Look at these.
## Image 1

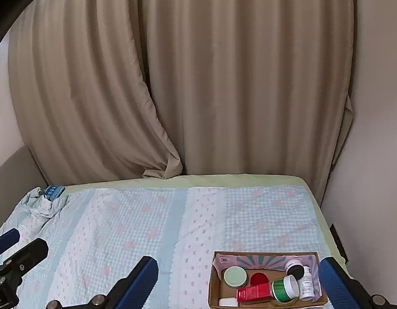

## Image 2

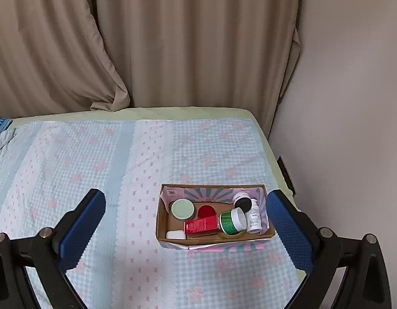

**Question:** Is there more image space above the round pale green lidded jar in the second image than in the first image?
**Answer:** no

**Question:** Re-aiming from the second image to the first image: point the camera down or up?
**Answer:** up

